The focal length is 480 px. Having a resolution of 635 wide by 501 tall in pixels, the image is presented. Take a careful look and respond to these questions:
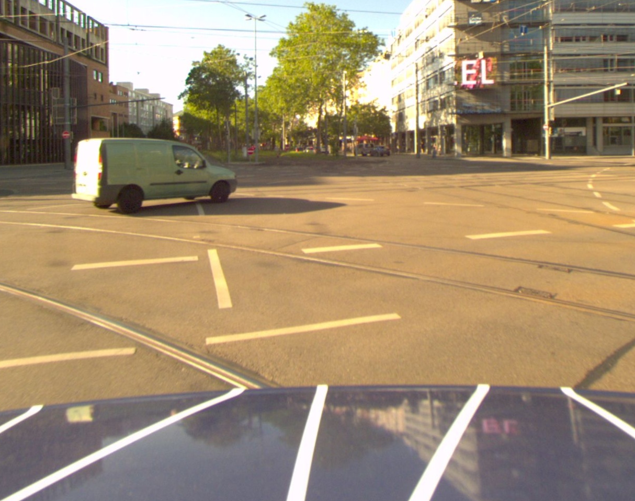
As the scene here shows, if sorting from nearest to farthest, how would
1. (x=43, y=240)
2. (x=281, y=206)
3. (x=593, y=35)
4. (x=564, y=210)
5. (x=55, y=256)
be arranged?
(x=55, y=256)
(x=43, y=240)
(x=564, y=210)
(x=281, y=206)
(x=593, y=35)

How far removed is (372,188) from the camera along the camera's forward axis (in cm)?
1798

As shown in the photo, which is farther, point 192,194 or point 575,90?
point 575,90

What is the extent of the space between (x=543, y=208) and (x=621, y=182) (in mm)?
8862

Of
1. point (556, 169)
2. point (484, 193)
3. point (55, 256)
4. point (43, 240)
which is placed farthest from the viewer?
point (556, 169)

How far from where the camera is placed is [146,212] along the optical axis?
12.3 metres

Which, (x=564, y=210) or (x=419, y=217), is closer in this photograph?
(x=419, y=217)

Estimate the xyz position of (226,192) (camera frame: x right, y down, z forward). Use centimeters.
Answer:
(-252, -164, 1319)

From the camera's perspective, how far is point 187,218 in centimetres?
1119

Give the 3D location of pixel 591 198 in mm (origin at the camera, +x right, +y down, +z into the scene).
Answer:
(7836, -1509, 13491)

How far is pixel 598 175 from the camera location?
2203 centimetres

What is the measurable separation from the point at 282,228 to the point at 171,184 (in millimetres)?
3916

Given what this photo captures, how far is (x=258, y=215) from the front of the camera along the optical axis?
1157 cm

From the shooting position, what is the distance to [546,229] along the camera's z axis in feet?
29.3

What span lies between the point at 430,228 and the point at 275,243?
306 cm

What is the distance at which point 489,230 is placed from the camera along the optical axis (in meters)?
9.06

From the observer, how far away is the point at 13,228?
10448 millimetres

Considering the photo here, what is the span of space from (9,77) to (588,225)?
49324mm

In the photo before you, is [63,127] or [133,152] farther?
[63,127]

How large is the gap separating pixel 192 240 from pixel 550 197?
10.7 meters

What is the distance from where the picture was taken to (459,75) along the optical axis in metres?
49.5

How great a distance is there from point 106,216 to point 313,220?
5.31 m

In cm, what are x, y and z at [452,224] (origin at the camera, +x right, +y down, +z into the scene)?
(276, -57, 977)
